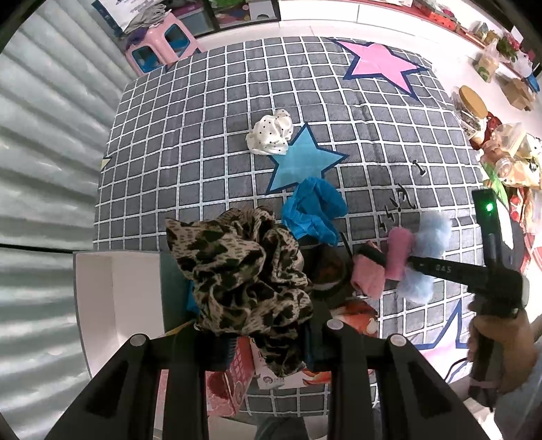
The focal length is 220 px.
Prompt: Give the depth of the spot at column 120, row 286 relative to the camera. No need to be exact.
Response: About 31 centimeters from the camera.

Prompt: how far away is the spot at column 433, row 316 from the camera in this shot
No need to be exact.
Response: Roughly 25 centimeters.

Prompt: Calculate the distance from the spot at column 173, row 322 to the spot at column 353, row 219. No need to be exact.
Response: Around 27 centimeters.

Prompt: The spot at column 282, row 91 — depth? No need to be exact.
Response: Somewhere near 34 centimeters.

